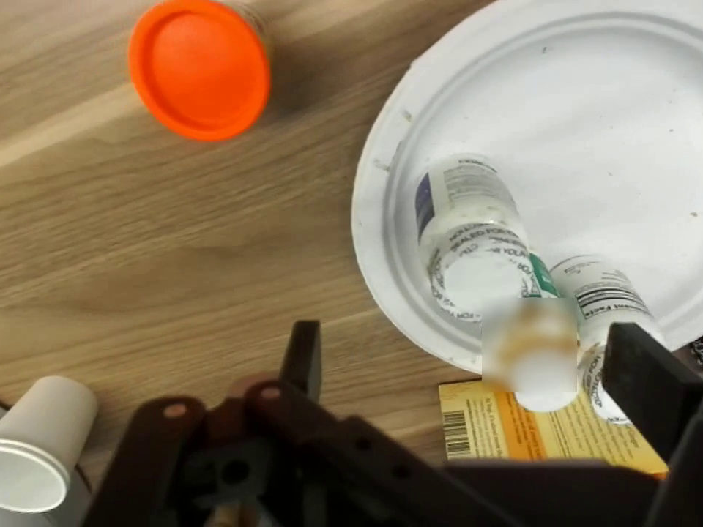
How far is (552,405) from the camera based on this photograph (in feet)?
0.76

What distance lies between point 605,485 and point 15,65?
11.53 inches

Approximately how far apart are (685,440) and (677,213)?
0.22 metres

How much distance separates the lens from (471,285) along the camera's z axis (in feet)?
0.68

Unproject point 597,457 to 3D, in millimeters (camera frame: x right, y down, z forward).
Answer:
(131, 103, 282)

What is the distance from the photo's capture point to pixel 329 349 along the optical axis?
0.34 metres

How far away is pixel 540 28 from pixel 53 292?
30.1 cm

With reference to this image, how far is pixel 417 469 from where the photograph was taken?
8.6 centimetres

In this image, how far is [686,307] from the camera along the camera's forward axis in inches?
11.49

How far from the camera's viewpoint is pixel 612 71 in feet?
0.79

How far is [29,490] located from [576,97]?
390mm

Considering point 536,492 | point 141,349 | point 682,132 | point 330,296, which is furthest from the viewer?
point 141,349

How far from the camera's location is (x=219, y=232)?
29.9cm

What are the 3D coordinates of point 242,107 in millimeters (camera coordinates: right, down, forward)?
(-41, -59, 202)

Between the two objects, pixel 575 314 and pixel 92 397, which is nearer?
pixel 575 314

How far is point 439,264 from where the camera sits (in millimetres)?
205

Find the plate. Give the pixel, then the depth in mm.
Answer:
(618, 161), 263 mm

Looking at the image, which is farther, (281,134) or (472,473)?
(281,134)
